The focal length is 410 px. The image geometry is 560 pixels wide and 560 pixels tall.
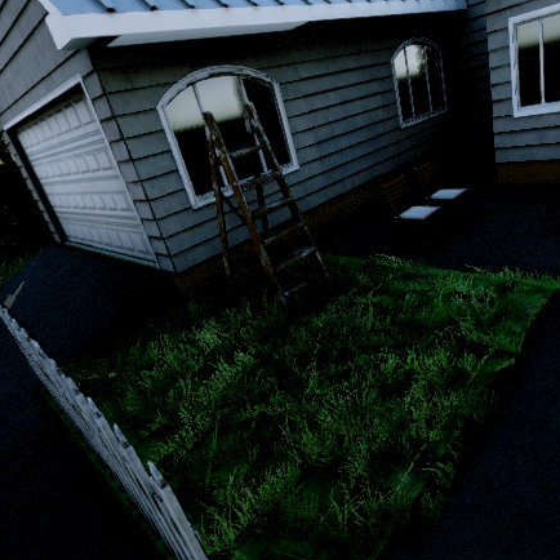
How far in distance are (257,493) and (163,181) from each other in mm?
3916

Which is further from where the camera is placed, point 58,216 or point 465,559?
point 58,216

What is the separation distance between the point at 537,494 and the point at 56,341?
19.0ft

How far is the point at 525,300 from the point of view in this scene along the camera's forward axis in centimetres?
364

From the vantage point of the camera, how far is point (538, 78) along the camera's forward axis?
18.5 feet

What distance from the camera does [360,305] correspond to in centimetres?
447

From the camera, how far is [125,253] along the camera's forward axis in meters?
7.31

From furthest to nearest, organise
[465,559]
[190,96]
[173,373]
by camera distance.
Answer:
[190,96] > [173,373] > [465,559]

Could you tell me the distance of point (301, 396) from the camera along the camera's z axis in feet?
11.3

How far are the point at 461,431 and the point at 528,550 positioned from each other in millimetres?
713

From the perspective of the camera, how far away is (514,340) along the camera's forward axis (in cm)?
321

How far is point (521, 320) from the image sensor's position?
3398 millimetres

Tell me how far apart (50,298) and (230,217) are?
338 centimetres

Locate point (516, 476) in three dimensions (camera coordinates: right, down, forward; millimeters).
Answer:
(1346, 1114, 2235)

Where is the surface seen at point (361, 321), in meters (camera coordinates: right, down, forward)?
(0.85, 0.42, 4.16)

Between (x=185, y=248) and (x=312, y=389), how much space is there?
3011 millimetres

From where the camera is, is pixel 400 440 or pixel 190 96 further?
pixel 190 96

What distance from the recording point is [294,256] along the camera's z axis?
4.61 meters

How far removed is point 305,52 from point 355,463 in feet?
20.2

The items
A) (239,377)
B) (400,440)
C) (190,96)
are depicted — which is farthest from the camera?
(190,96)

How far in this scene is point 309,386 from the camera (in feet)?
11.3

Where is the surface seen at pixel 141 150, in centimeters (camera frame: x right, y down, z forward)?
(-163, -157, 514)

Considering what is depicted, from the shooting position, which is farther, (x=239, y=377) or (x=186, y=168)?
(x=186, y=168)
